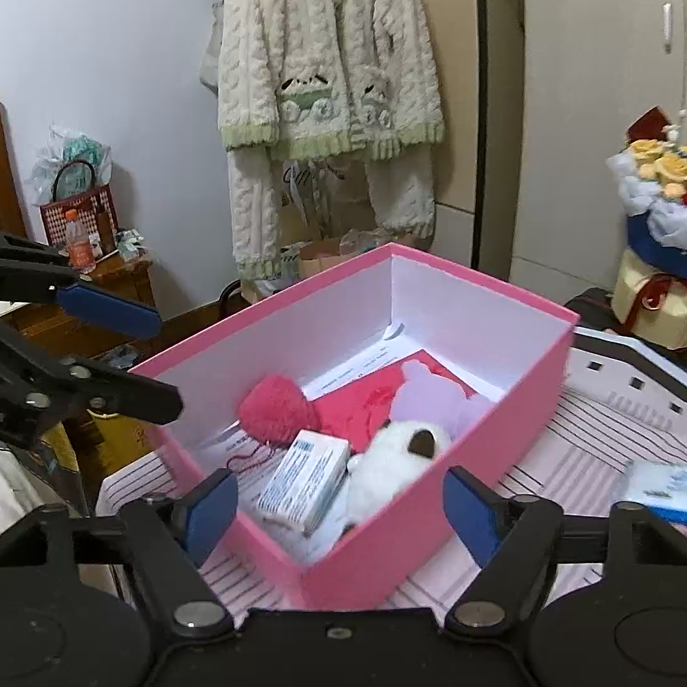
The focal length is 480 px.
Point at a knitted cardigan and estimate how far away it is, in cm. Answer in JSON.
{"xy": [327, 63], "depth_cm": 88.5}
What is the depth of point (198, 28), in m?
1.201
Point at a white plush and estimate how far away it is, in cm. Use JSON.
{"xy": [387, 468], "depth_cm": 29.5}
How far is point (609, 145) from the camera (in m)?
0.773
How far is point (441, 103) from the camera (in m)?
1.103
